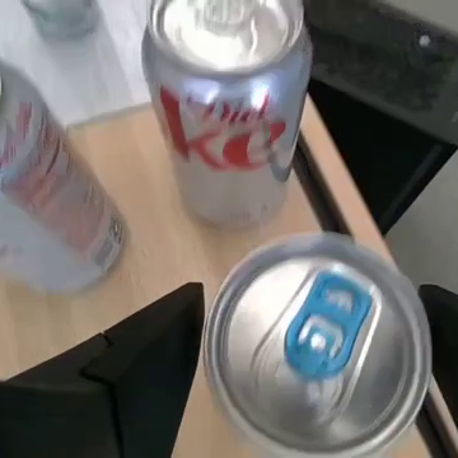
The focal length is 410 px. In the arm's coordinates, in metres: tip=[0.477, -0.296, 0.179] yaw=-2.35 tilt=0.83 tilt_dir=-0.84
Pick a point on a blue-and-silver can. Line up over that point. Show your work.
Blue-and-silver can: pixel (314, 342)
Where the gripper would land: (315, 301)
Offset right in the image ~ -0.004 m
Offset up in the image ~ -0.014 m
Image right, in the arm's axes = (cos(yaw), sin(yaw)) = (cos(-2.35), sin(-2.35)) = (-0.703, -0.711)
Image up, in the arm's axes = (-sin(yaw), cos(yaw)) = (0.711, -0.703)
Move = offset right * image right + offset up * image up = -0.004 * (-0.703, -0.711) + (-0.014) * (0.711, -0.703) = (-0.007, 0.013) m
Goal = tip + move = (0.477, -0.296) + (-0.007, 0.013) = (0.470, -0.283) m
Distance to move = sqrt((-0.007)**2 + 0.013**2) = 0.015 m
Already lined up (within 0.02 m)? 0.015 < 0.02, so yes
